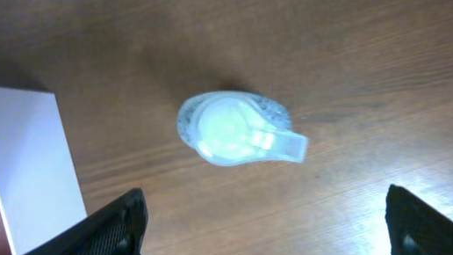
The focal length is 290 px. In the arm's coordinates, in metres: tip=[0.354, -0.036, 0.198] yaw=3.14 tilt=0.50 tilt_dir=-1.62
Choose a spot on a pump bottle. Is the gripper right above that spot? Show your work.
Pump bottle: pixel (233, 127)
Where the gripper would land: (253, 161)
Error right in the image ~ -0.014 m
Error up in the image ~ 0.024 m
Image right, in the arm's axes = (cos(yaw), sin(yaw)) = (cos(3.14), sin(3.14)) = (-1.000, 0.002)
Image up, in the arm's axes = (-sin(yaw), cos(yaw)) = (-0.002, -1.000)
Move = error right * image right + error up * image up = -0.014 * (-1.000, 0.002) + 0.024 * (-0.002, -1.000) = (0.014, -0.024) m
Goal = tip + move = (0.354, -0.036) + (0.014, -0.024) = (0.368, -0.060) m
Length of the move = sqrt(0.014**2 + (-0.024)**2) = 0.028 m
Lined up (within 0.02 m)? 0.028 >= 0.02, so no
